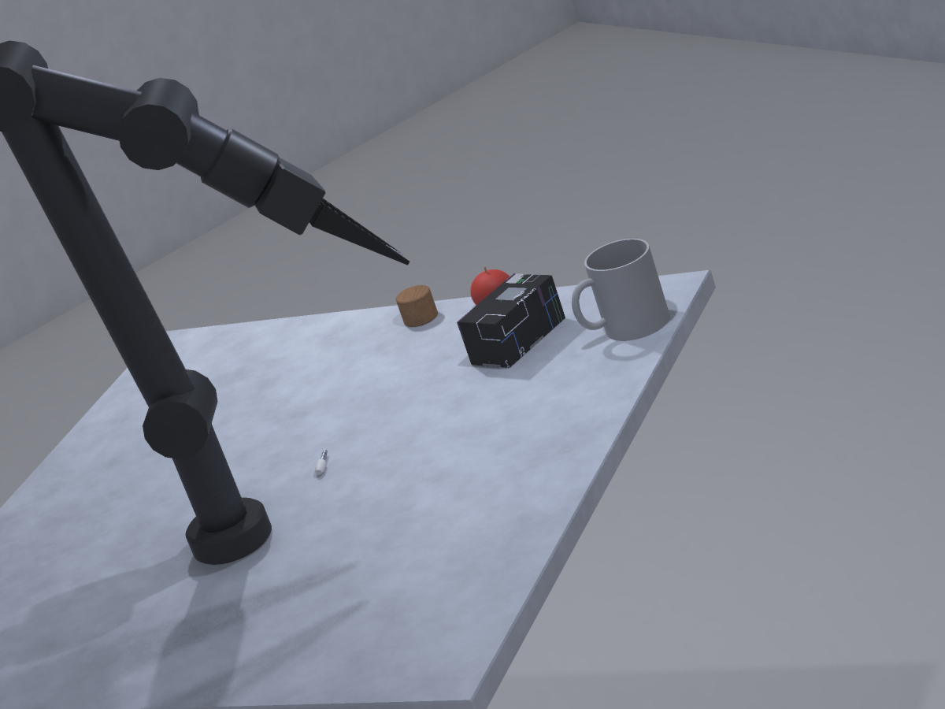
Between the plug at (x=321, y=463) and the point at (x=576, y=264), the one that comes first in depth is the plug at (x=321, y=463).
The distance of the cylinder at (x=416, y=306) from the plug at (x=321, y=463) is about 0.4 m.
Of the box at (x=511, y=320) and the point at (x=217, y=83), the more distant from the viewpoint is the point at (x=217, y=83).
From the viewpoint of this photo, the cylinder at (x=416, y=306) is 3.3 m away.
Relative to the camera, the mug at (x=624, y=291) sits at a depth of 3.0 m.
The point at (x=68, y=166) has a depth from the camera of 2.6 m.
